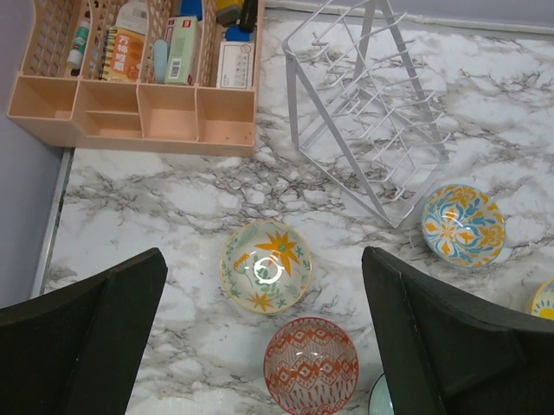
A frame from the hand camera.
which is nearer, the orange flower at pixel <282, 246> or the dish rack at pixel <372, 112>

the orange flower

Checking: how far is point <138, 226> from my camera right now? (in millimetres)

~505 millimetres

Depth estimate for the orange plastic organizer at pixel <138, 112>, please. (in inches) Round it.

~19 inches

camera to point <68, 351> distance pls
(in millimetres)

~82 millimetres

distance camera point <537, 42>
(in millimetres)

~632 millimetres

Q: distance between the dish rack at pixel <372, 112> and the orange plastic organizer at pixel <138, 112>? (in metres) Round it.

~0.37 metres

